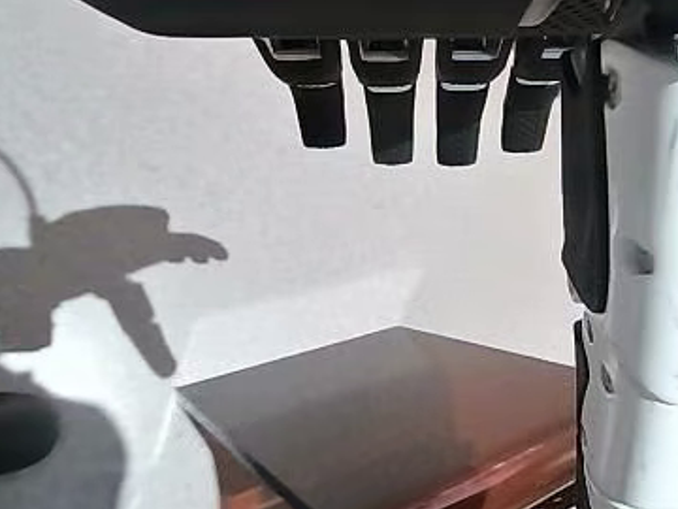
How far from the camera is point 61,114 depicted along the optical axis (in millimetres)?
604

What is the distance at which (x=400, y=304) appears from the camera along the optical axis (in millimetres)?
738

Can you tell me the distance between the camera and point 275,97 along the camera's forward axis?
69.5 centimetres

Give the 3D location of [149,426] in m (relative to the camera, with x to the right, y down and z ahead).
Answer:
(-0.170, 0.156, 0.611)

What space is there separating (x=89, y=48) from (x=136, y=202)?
0.515ft

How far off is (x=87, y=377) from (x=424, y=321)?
1.185 ft

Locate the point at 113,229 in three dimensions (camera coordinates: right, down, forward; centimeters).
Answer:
(-20.9, -2.6, 61.3)

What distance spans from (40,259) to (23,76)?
16.9 centimetres

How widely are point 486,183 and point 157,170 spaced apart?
42.0cm

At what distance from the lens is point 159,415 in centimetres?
61.6

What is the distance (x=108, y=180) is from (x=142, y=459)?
0.26 m

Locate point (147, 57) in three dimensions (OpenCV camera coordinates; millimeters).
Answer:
(-192, -202, 643)

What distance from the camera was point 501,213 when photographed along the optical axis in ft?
2.69

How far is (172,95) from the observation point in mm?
649

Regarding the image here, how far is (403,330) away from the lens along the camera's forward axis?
0.71m

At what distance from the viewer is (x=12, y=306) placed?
0.57 m

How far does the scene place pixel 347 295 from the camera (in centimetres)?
70.9

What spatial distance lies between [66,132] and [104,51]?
3.56 inches
